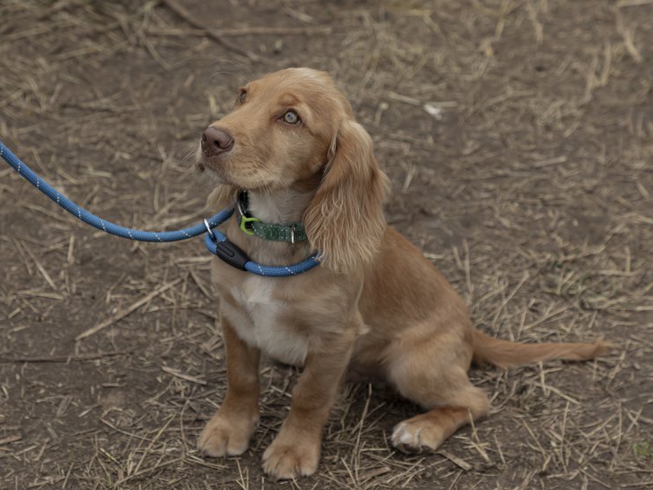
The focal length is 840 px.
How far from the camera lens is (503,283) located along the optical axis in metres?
4.67

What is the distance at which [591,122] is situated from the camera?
5.92 m

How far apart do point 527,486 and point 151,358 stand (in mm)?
1829

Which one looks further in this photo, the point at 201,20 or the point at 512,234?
the point at 201,20

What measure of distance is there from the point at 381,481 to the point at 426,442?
26cm

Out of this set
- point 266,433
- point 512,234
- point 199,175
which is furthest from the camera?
point 512,234

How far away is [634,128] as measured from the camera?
585 cm

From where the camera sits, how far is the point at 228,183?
9.69 ft

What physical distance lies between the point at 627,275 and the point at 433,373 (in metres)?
1.61

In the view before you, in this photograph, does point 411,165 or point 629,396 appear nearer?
point 629,396

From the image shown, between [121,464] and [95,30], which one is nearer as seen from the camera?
[121,464]

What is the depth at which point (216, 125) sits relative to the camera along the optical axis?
115 inches

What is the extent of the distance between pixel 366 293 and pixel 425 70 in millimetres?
3166

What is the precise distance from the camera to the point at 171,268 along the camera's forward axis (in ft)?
15.2

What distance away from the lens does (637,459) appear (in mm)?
3661

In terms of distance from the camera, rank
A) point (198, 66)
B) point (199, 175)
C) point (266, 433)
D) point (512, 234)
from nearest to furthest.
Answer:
point (199, 175) < point (266, 433) < point (512, 234) < point (198, 66)

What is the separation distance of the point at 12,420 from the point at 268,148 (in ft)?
5.74

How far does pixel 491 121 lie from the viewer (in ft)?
19.3

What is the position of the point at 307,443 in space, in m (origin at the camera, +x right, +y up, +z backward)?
(-0.08, -0.83, -3.54)

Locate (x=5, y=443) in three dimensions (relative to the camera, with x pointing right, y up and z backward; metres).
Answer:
(-1.36, -0.84, -3.57)

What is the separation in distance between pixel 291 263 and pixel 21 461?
1.42 metres

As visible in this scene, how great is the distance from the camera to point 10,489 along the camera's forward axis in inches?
134

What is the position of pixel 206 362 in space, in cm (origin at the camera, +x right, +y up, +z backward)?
(-59, -57, -411)
